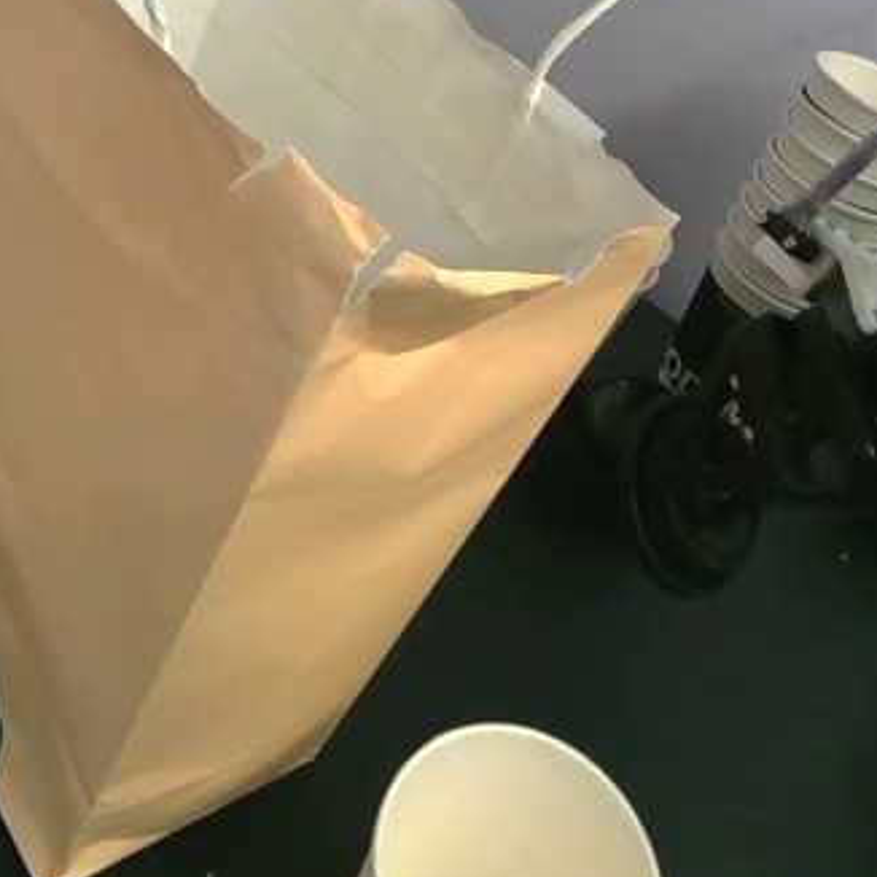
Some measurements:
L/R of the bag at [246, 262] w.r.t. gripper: left
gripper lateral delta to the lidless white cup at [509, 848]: right by 1 cm
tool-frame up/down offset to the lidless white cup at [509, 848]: down by 23 cm
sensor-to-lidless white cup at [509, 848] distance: 34 cm
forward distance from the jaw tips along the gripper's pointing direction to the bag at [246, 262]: 14 cm
